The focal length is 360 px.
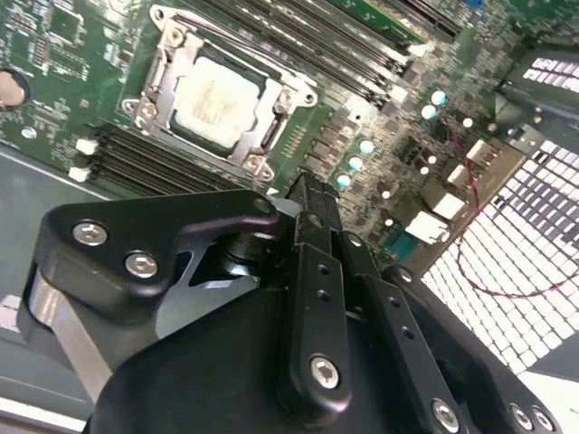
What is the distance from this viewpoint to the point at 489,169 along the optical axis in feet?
0.711

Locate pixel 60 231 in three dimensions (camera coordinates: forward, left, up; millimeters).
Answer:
(66, 42, -3)

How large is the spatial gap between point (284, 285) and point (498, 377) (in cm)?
5.6

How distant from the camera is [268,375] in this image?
0.212ft

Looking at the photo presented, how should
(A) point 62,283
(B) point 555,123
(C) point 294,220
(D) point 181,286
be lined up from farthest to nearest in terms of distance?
(B) point 555,123, (C) point 294,220, (D) point 181,286, (A) point 62,283

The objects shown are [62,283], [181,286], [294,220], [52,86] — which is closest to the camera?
[62,283]

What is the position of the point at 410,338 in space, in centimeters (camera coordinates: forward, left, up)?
(8.3, -2.8, -2.9)

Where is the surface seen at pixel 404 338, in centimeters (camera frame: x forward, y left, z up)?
(8.0, -2.6, -2.7)

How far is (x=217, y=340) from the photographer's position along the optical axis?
0.067 m

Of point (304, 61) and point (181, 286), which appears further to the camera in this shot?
point (304, 61)

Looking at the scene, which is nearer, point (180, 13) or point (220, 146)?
point (180, 13)

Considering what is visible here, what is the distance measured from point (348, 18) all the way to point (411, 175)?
0.105 m

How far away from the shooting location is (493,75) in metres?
0.208

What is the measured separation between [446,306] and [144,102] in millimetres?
194

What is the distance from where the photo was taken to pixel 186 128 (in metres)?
0.221

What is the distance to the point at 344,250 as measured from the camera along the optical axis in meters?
0.116

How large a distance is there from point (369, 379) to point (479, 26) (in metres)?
0.205

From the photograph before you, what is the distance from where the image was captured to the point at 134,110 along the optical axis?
0.218m

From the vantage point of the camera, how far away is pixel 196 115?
212mm

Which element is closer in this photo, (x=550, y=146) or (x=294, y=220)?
(x=294, y=220)

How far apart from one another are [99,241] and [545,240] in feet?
0.605

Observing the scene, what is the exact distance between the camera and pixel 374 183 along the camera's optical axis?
24.3 centimetres

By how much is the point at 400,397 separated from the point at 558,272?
0.129 metres
